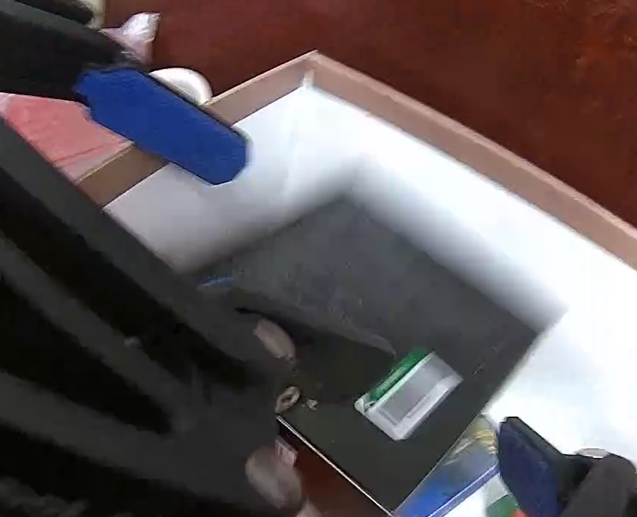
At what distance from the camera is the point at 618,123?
161mm

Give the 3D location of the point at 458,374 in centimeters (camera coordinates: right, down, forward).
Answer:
(3.7, 3.1, 14.2)

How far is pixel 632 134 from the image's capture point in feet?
0.52

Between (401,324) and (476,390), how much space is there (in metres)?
0.03

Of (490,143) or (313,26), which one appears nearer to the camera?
(490,143)

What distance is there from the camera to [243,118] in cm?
19.1

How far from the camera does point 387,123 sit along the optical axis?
0.641ft

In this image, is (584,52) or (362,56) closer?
(584,52)

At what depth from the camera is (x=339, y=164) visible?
21.5 cm

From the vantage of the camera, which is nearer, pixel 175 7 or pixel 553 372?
pixel 553 372

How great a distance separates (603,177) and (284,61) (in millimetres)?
135

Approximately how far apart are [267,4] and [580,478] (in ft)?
0.67

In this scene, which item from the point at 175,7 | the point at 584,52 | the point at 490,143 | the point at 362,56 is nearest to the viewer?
the point at 584,52

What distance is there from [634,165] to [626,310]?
2.08 inches

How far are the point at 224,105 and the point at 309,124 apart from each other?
42 mm

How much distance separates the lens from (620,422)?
0.665 ft

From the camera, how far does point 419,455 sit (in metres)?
0.13

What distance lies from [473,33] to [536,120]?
37mm

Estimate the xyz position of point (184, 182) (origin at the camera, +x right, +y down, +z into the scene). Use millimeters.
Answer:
(-45, -25, 181)

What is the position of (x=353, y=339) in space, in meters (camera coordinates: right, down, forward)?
(0.009, 0.021, 0.146)

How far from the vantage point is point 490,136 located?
0.626 feet

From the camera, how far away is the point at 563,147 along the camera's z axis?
0.18 meters

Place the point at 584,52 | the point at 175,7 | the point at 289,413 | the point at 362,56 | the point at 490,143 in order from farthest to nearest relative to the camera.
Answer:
the point at 175,7 > the point at 362,56 > the point at 490,143 > the point at 584,52 > the point at 289,413
